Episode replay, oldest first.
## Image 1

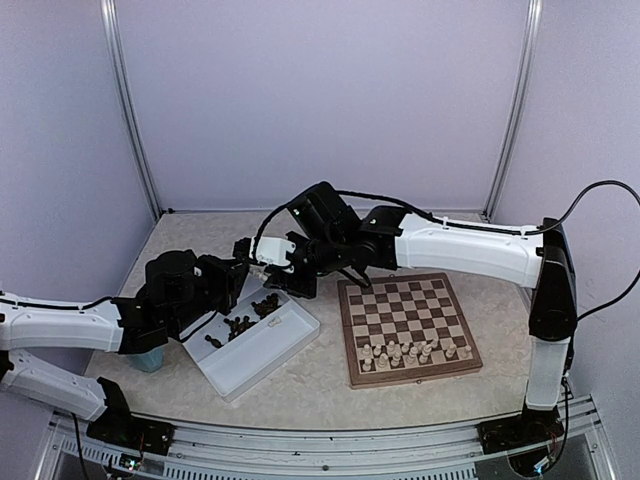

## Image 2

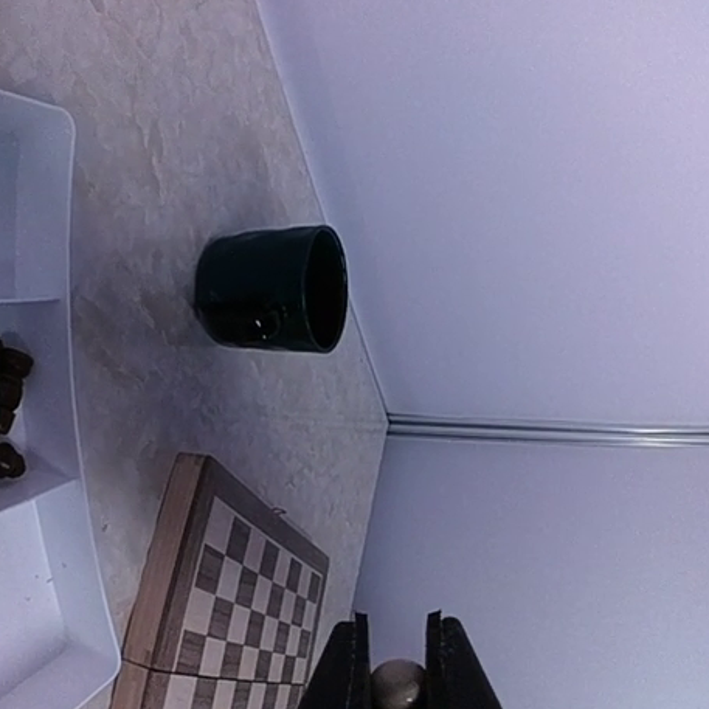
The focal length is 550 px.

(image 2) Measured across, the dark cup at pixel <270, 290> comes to 8.1cm.
